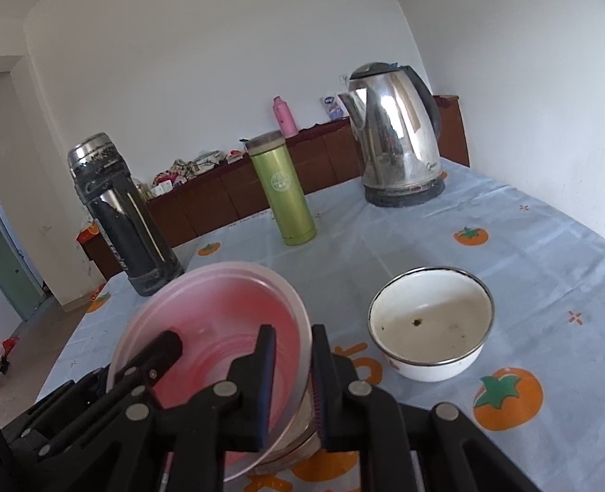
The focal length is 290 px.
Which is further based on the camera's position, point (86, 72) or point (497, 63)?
point (86, 72)

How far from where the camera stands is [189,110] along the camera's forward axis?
217.6 centimetres

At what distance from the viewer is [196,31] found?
1.845m

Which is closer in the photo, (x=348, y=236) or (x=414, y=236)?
(x=414, y=236)

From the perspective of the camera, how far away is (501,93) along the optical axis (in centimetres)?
134.1

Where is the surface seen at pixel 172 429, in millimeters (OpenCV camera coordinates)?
(-36, 51, 61)

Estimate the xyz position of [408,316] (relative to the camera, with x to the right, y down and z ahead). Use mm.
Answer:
(105, 68, 261)

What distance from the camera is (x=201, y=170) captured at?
2216 mm

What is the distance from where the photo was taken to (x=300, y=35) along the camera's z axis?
1964 millimetres

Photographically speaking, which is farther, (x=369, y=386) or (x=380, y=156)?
(x=380, y=156)

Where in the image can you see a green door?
(10, 269)

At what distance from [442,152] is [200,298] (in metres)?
2.440

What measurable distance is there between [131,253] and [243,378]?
0.494 m

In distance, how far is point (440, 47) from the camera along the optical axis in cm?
171.2

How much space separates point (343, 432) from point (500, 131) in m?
2.205

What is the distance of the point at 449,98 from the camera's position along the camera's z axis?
1.903 m

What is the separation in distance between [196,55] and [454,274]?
2616mm

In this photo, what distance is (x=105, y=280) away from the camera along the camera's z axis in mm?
2635
